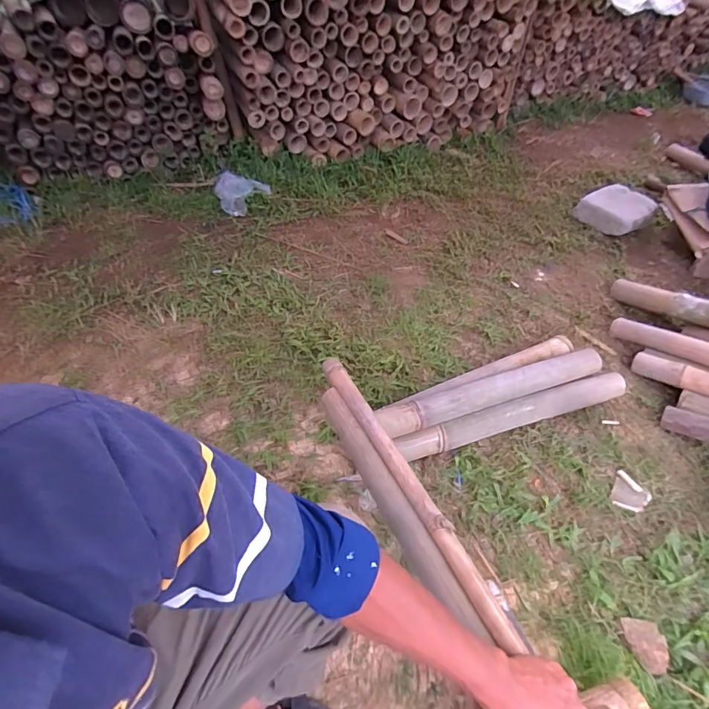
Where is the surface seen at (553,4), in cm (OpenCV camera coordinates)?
(85.4, -150.2, 192.2)

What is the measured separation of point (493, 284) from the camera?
4.628ft

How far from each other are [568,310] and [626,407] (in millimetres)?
358

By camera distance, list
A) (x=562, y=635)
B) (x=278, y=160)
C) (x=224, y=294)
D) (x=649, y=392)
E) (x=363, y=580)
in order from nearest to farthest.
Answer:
(x=363, y=580) < (x=562, y=635) < (x=649, y=392) < (x=224, y=294) < (x=278, y=160)

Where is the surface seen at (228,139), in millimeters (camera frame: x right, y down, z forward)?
(-516, -881, 1831)

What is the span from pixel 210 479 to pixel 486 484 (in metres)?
0.768

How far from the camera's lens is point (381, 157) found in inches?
76.53

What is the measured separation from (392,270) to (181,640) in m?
1.145

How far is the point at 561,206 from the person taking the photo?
1754mm

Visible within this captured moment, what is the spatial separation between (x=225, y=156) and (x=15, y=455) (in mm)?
1856

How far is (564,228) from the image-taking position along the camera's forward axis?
1.643 m

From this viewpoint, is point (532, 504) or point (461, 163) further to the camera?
point (461, 163)

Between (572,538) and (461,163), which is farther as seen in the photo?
(461,163)

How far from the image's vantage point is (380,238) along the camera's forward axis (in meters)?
1.531

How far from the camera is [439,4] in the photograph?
1.710 m

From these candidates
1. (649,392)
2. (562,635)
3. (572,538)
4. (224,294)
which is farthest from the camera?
(224,294)

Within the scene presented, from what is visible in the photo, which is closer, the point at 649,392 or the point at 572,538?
the point at 572,538

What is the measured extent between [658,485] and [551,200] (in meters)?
1.231

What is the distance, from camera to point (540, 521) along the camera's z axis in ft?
2.979

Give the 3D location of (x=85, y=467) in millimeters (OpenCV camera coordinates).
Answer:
(-130, 54, 216)

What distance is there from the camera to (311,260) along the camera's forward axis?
1450 mm

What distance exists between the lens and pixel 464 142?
2.067 m

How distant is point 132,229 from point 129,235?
0.091 ft
